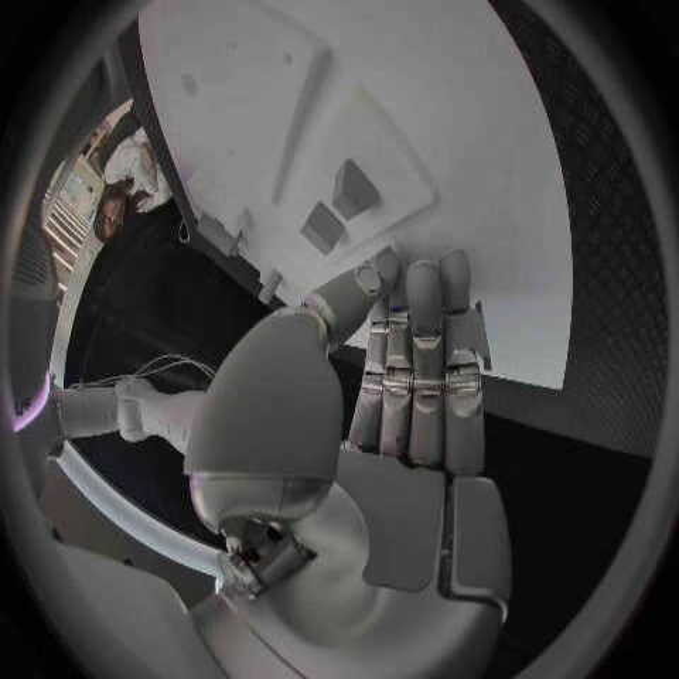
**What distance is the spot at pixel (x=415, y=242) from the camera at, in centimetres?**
10.0

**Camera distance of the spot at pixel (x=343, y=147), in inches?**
2.8

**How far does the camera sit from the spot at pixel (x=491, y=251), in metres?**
0.074

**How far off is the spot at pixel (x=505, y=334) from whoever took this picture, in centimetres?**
10.9

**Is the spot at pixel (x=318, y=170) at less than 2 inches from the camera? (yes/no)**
No.

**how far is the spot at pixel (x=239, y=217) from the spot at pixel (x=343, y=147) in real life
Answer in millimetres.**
146

